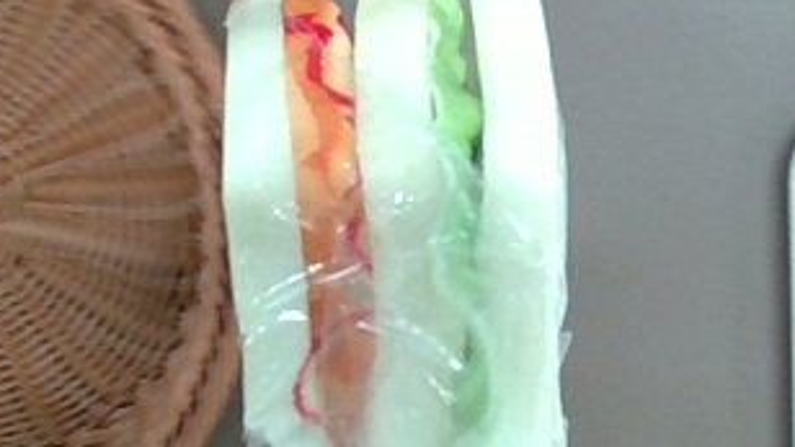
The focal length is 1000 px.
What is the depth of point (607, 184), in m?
0.397
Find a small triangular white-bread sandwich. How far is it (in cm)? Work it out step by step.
Pixel: (391, 187)
Edge pixels: (246, 359), (558, 359)
Size in the image = 558 - 246 = 312 px
Physical size: about 3.7 cm
Depth = focal length * physical size / size in the image = 1000 * 3.7 / 312 = 11.9 cm
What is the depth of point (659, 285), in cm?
39.9
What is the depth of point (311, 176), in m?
0.126
